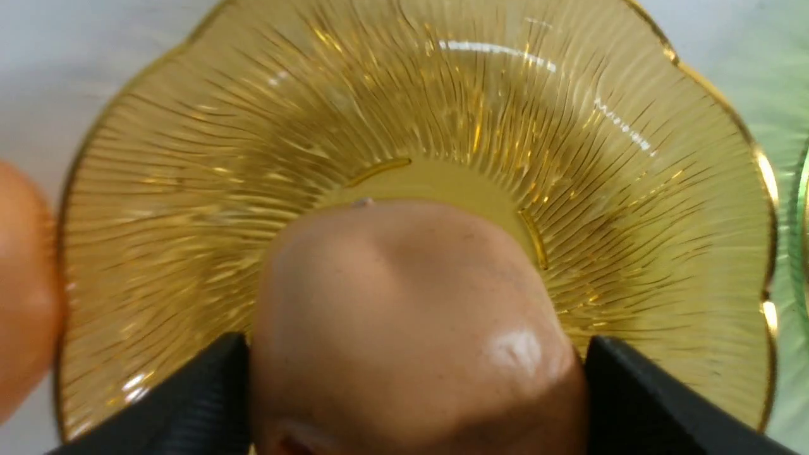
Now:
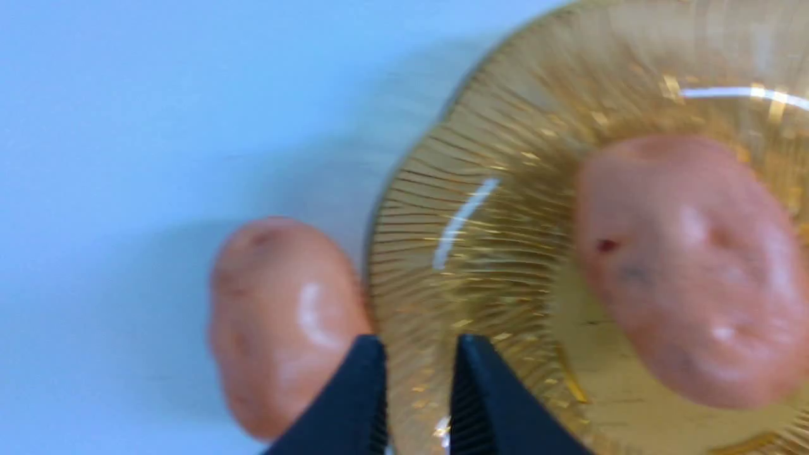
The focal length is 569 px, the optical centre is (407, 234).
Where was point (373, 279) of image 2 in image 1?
[70, 226]
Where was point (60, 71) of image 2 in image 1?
out of view
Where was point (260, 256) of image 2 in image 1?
out of view
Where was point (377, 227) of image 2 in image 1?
[81, 160]
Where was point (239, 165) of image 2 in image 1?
out of view
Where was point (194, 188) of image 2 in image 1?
out of view
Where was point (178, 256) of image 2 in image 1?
out of view
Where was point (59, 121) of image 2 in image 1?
out of view
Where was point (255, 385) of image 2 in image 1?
out of view
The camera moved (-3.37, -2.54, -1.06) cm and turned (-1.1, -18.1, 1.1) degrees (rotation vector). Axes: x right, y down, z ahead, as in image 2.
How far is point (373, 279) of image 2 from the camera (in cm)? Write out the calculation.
Match in image 1: (70, 226)
Lens distortion: small
Without the rotation = (70, 226) rotated by (1.1, 18.1, -1.1) degrees = (280, 221)
Parallax in x = 280 - 373 = -93 px
Pixels from centre = 280 - 407 = -127 px
Depth = (focal length · move right - pixels from centre · move ahead) / parallax = (569 · (-3.37) - (-127) · (-1.06)) / (-93) = (-1917.53 - 134.62) / (-93) = -2052.15 / (-93) = 22.1 cm
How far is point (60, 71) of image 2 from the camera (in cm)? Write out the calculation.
Match in image 1: out of view, so can't triangulate
Depth ≈ 25.8 cm
